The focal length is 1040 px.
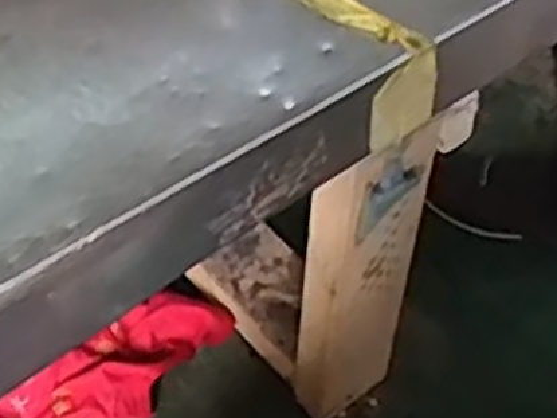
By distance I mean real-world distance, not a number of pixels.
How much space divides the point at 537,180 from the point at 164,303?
504 millimetres

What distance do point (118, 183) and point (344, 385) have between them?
65.2 centimetres

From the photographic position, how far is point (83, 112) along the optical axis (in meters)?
0.480

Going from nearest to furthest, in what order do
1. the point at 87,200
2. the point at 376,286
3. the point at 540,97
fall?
the point at 87,200
the point at 376,286
the point at 540,97

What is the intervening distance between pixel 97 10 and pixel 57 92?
62 mm

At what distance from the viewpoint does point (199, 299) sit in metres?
1.210

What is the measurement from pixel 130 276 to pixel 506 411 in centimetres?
79.4

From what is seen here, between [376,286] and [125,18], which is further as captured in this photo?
[376,286]

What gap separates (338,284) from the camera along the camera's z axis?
92.0 cm

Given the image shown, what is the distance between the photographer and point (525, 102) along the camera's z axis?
147.8 cm

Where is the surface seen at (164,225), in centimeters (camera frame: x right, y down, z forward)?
(-5.0, 0.7, 45.1)

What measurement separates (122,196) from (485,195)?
3.018ft

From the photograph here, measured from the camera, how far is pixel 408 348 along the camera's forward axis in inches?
46.33

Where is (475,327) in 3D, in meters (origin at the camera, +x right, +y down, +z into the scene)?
(0.223, 0.133, 1.205)

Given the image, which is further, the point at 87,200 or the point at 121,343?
the point at 121,343

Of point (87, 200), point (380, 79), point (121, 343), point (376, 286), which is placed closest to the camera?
point (87, 200)

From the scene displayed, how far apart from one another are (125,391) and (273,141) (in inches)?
28.05

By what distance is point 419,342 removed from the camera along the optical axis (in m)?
1.186

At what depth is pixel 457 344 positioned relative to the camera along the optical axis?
119.3 centimetres

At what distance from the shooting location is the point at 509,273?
1243mm

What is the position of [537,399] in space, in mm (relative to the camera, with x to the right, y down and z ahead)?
(281, 207, 1168)

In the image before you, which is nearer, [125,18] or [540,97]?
[125,18]
